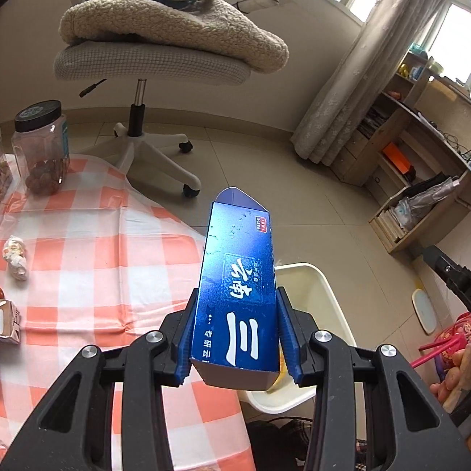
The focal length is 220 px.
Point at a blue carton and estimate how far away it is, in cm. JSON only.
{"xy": [234, 344], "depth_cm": 8.9}
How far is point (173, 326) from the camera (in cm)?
8.6
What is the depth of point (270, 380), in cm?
9.1
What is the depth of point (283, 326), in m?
0.09
